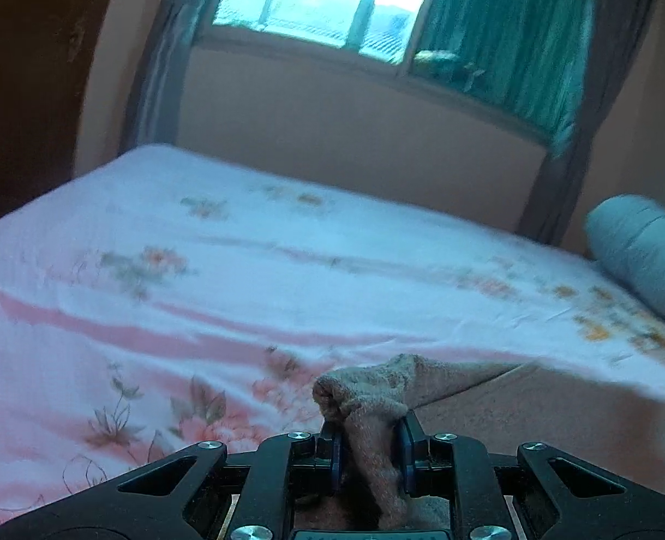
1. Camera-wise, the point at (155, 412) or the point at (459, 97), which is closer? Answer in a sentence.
Pretty sure it's the point at (155, 412).
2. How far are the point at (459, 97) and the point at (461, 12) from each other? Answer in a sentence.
It's about 19.2 inches.
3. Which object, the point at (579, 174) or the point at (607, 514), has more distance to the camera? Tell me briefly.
The point at (579, 174), by depth.
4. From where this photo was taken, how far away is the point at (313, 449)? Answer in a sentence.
I'd say 3.9 inches.
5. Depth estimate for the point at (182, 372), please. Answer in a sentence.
The point at (182, 372) sits about 9.5 inches away.
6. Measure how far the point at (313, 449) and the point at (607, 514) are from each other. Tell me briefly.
About 2.9 inches.
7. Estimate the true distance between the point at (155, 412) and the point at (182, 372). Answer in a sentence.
It comes to 1.6 inches.
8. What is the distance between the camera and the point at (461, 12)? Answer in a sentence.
Its depth is about 59.2 inches.
